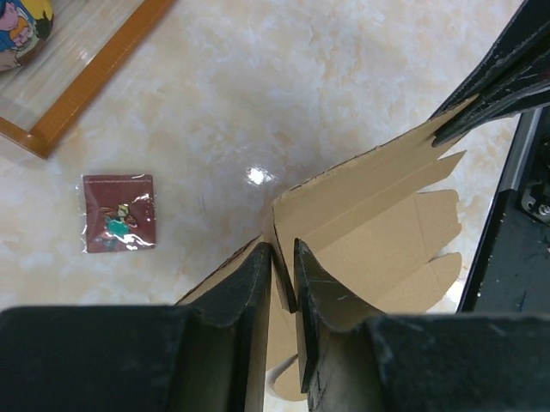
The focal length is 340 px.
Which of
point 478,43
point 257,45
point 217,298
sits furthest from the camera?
point 478,43

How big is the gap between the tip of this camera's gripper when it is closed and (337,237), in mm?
196

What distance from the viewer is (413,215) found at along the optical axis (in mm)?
375

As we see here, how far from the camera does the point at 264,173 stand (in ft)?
1.170

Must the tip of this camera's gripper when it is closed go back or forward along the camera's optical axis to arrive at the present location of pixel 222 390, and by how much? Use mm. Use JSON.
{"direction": "back", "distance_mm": 95}

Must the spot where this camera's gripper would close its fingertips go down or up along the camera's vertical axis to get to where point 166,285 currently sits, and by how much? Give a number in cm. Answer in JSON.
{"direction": "down", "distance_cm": 5.5}

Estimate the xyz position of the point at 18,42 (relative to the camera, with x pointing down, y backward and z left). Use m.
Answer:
(-0.133, -0.269, 0.211)

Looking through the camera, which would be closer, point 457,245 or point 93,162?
point 93,162

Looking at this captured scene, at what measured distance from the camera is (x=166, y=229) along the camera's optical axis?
322 millimetres

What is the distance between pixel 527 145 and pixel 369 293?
12.40 inches

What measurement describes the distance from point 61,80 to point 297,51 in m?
0.248

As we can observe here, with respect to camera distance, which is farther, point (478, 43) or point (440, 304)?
point (478, 43)

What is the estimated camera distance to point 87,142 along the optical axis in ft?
1.036

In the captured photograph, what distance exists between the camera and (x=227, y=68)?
364mm

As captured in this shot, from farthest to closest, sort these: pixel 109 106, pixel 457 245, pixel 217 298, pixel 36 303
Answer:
1. pixel 457 245
2. pixel 109 106
3. pixel 36 303
4. pixel 217 298

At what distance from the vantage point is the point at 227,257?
0.334 m

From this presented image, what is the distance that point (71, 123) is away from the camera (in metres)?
0.301

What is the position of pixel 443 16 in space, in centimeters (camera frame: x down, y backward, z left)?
(-26.3, -45.9, -22.7)

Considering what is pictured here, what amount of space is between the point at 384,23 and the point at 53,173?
0.420 m

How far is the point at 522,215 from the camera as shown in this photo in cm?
43.6

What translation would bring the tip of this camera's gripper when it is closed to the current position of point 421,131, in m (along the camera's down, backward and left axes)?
(-0.054, -0.007, -0.066)

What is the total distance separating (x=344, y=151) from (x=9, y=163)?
12.95 inches

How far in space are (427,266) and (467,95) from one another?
10.78 inches

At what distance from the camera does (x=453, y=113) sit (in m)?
0.154

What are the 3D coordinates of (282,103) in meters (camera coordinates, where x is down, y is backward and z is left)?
(-0.115, -0.375, -0.003)

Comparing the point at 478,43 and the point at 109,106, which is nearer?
the point at 109,106

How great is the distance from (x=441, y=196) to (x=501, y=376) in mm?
401
